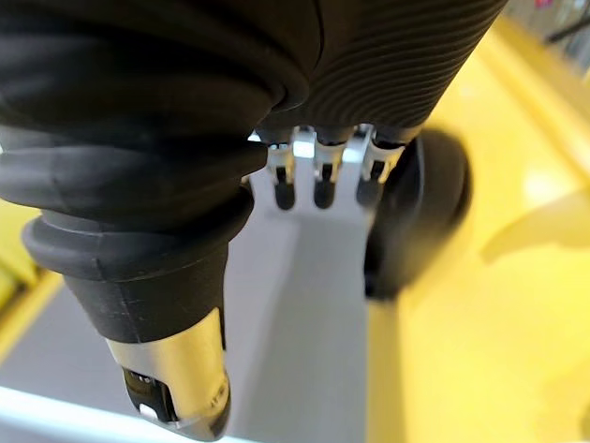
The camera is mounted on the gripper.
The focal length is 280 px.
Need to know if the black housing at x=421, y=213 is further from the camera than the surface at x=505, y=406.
yes

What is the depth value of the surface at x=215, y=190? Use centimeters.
Around 6.0 cm.

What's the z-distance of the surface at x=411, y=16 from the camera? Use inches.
Approximately 2.3 in.

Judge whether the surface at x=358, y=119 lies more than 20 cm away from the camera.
no

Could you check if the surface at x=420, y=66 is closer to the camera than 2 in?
no

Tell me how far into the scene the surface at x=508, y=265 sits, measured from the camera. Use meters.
Estimated at 0.169 m.

